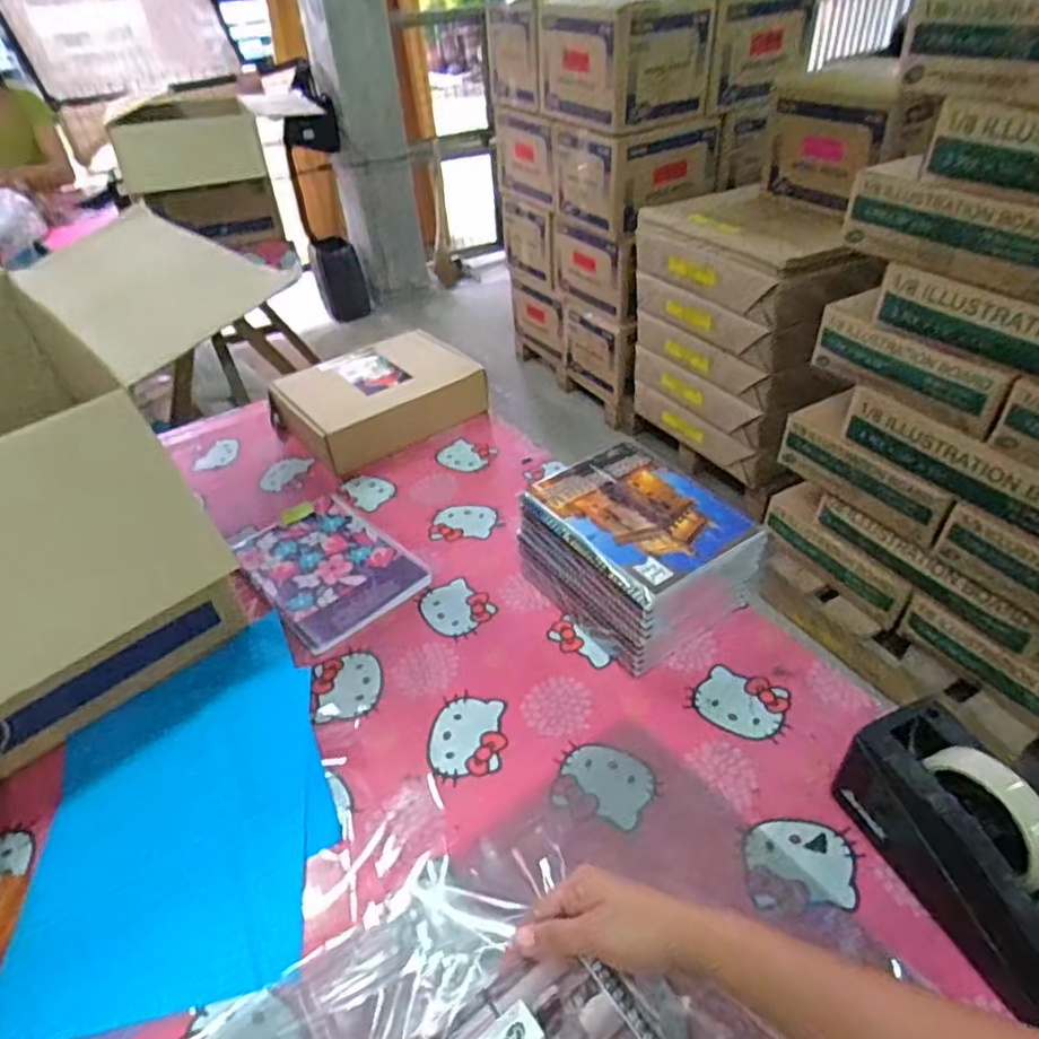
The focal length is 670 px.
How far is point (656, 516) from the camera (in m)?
0.657
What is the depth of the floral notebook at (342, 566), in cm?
79.4
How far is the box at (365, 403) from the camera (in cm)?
102.0
